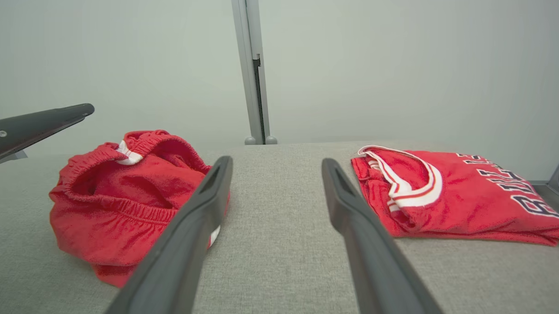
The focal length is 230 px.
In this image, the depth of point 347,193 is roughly 85 millimeters.
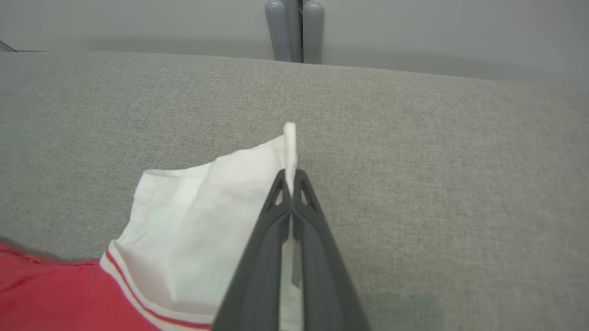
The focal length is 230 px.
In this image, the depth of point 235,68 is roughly 206 millimeters.
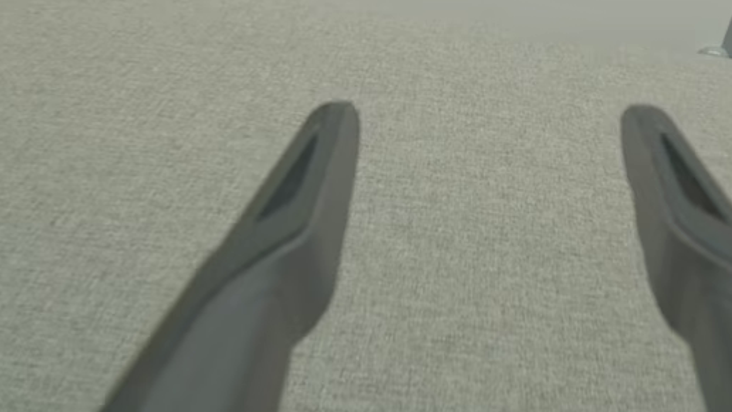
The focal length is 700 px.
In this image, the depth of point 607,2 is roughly 678 millimeters.
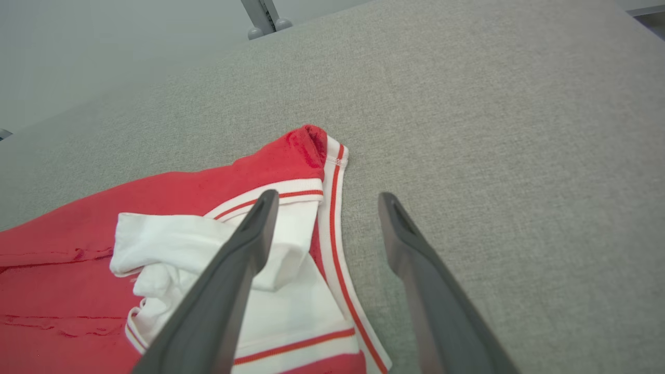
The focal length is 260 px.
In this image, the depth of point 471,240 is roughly 153 millimeters.
